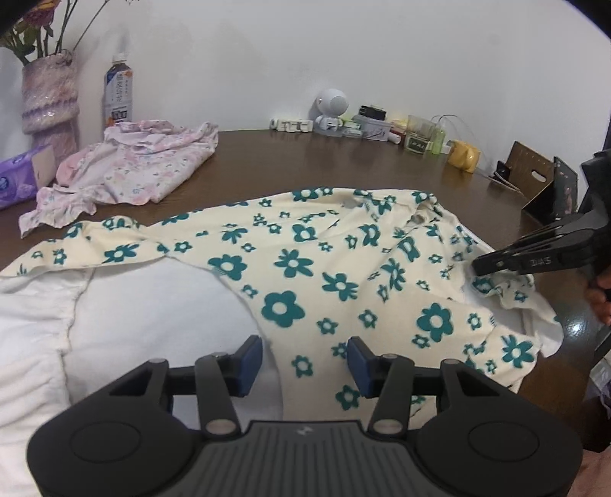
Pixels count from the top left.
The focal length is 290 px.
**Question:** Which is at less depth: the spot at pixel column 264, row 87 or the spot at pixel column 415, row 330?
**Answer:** the spot at pixel column 415, row 330

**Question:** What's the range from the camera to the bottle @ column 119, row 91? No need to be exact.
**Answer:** around 0.37 metres

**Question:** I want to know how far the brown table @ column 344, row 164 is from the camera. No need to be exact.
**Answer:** around 0.49 metres

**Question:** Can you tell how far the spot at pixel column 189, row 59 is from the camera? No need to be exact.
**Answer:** around 0.45 metres

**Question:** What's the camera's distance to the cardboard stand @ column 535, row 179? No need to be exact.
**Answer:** around 0.97 metres

